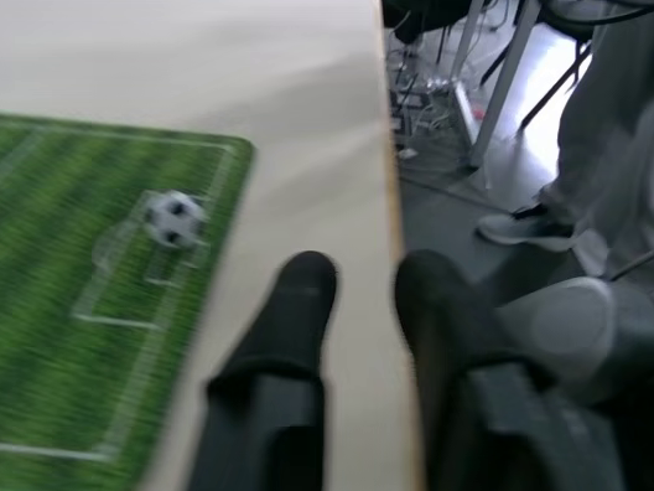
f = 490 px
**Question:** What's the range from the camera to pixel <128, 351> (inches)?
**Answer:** 6.5

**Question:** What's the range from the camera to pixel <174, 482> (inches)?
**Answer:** 5.2

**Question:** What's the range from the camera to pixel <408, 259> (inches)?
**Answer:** 3.9

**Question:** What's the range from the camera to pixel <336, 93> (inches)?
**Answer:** 13.1

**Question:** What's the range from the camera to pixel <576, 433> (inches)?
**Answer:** 2.5

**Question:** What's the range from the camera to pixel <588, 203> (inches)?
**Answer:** 43.2

